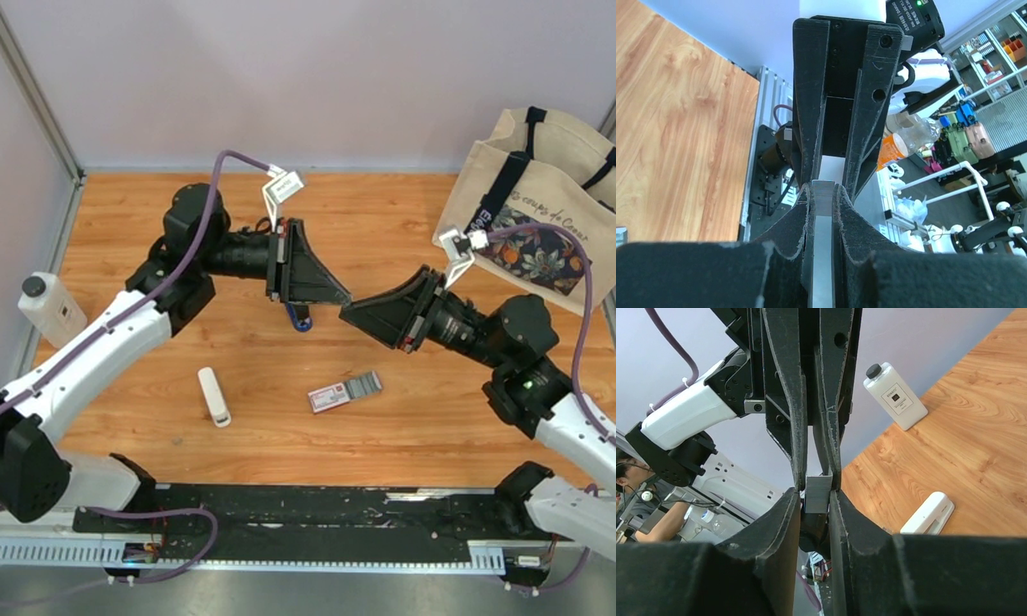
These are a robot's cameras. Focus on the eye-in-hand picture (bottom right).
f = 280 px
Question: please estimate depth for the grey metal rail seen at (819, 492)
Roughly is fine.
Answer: About 137 mm

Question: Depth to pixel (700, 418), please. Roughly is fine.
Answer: About 368 mm

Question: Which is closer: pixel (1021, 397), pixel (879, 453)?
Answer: Pixel (1021, 397)

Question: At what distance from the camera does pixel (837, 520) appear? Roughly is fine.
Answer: About 98 mm

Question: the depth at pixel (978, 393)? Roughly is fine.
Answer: About 607 mm

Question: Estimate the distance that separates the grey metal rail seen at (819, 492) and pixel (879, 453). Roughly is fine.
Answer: About 615 mm

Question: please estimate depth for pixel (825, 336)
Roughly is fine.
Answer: About 150 mm

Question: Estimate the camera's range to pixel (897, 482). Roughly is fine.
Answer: About 618 mm

